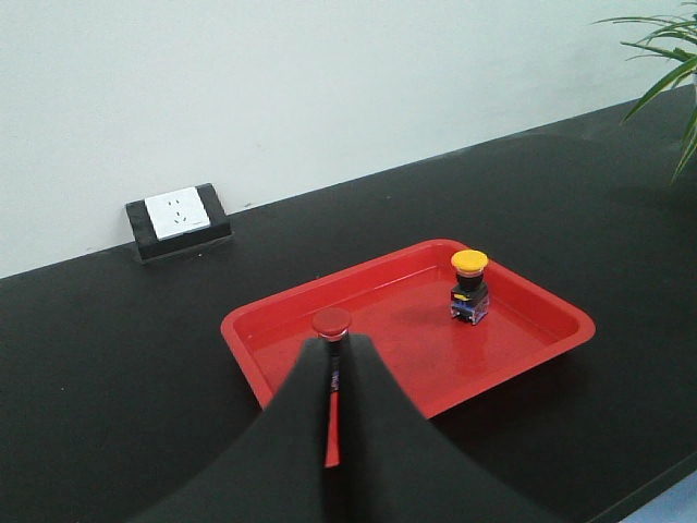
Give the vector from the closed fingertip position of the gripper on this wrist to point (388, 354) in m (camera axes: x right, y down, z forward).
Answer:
(0.054, 0.095, 0.455)

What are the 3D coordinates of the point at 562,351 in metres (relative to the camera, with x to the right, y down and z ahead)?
(0.210, 0.107, 0.508)

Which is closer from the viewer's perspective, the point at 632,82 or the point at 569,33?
the point at 569,33

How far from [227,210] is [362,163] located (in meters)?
0.283

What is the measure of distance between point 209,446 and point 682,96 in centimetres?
133.0

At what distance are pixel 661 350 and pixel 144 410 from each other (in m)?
0.521

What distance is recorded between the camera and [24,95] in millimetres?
783

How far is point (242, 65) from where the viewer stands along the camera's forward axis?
2.954 ft

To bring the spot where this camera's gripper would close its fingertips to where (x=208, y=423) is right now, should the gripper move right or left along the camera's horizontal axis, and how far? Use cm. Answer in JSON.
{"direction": "left", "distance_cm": 12.5}

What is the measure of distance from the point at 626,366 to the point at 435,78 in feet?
2.322

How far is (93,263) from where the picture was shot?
0.869m

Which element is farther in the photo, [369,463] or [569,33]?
[569,33]

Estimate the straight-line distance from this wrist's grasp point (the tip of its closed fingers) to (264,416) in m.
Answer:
0.038

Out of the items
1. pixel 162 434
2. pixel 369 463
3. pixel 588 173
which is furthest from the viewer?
pixel 588 173

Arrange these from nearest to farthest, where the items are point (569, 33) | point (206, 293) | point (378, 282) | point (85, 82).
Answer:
point (378, 282) → point (206, 293) → point (85, 82) → point (569, 33)

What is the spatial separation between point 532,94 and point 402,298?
0.742 meters

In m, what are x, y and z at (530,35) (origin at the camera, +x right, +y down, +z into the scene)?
(0.403, -0.422, 1.136)

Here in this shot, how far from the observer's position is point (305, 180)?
103.0cm

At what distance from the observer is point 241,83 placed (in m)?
0.910

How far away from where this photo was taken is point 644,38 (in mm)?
1259

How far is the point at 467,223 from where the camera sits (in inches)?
33.03

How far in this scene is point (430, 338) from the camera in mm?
592

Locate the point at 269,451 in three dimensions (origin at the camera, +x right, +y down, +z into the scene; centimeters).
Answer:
(-0.9, 2.9, 7.4)

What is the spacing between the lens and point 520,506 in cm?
6.2

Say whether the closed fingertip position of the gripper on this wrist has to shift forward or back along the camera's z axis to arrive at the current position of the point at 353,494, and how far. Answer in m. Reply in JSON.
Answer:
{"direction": "back", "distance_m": 0.029}

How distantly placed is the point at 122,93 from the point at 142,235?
0.223 metres

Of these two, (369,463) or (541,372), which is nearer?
(369,463)
